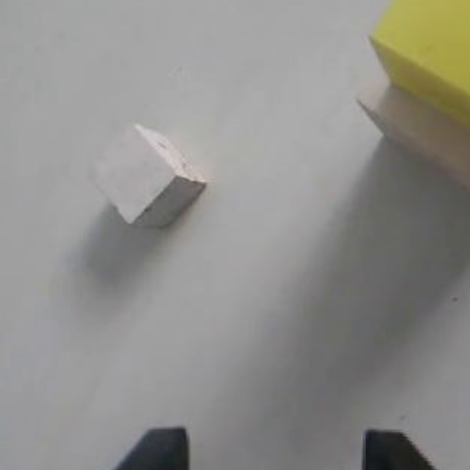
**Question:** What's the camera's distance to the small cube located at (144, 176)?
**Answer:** 39.4 centimeters

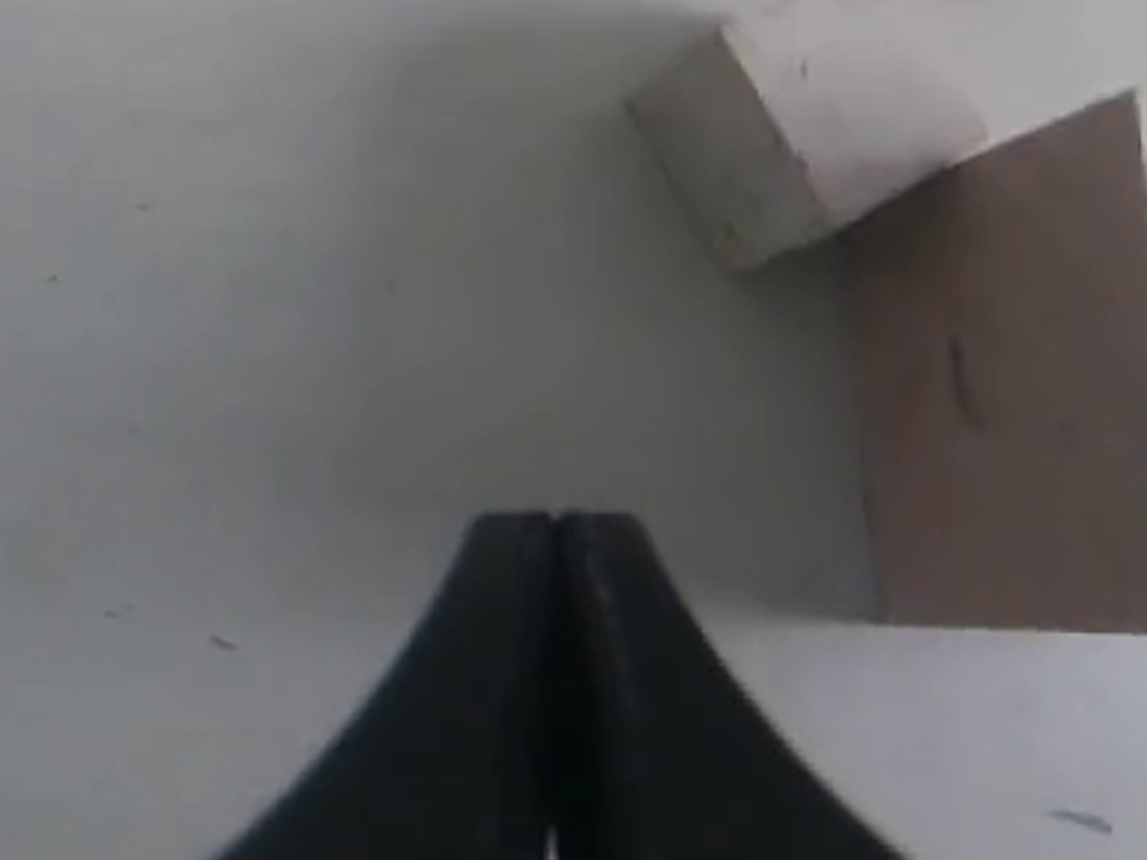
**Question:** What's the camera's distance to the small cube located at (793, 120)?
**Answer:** 24.6 centimeters

